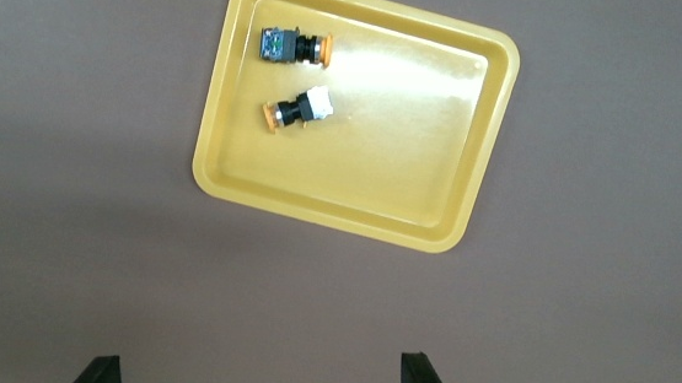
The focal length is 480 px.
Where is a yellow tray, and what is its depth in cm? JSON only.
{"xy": [390, 170], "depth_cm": 57.9}
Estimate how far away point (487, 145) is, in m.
0.544
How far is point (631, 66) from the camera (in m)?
0.546
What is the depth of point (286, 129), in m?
0.575
